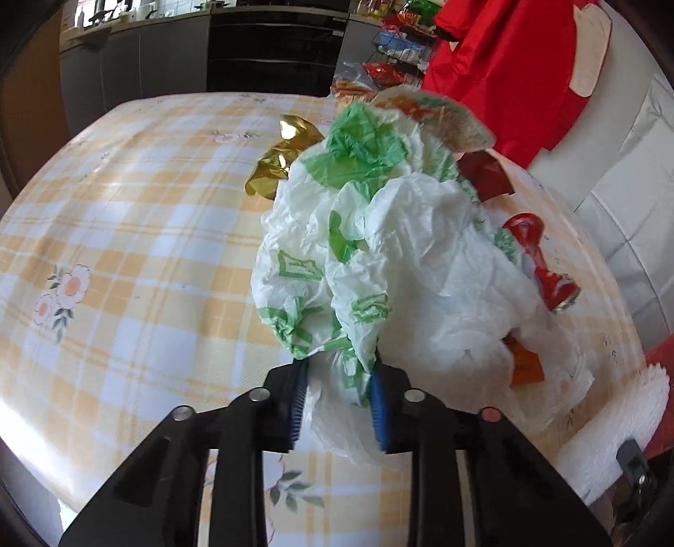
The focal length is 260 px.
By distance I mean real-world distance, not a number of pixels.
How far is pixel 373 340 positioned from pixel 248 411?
0.053 meters

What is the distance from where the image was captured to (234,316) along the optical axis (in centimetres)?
14.1

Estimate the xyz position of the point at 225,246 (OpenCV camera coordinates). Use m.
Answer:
(-0.076, -0.023, 0.167)

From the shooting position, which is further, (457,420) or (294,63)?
(294,63)

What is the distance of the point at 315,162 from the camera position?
122 mm

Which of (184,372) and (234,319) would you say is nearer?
(184,372)

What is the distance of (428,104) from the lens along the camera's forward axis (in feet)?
0.524

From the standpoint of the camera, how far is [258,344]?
0.135 metres

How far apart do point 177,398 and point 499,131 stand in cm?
64.8

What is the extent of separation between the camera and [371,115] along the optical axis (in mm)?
125

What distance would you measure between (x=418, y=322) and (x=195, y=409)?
118 mm

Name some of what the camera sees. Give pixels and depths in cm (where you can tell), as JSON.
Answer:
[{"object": "red garment", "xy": [506, 76]}, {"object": "orange scrap", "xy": [525, 366], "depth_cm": 15.0}, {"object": "crushed red can", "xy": [539, 257]}]

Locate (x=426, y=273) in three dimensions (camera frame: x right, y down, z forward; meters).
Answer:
(0.040, -0.003, 0.110)

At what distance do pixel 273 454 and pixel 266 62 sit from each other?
76.98 inches

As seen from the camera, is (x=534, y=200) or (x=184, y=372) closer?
(x=184, y=372)

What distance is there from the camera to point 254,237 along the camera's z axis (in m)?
0.176

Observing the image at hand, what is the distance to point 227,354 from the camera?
12.7cm

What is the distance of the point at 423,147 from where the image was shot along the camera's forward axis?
0.124m
